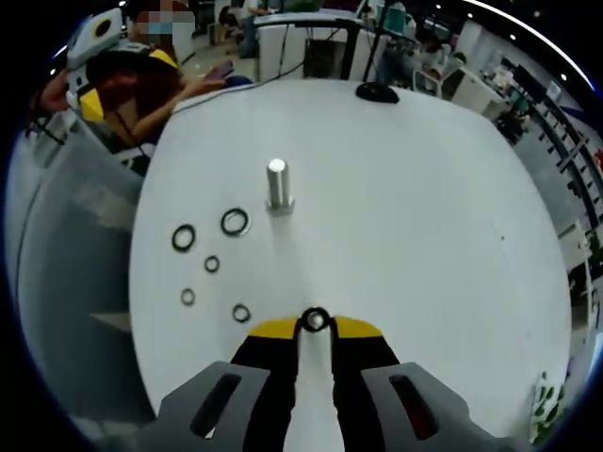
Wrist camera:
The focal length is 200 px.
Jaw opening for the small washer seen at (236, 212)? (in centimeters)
3.3
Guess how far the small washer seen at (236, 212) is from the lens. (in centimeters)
22.1
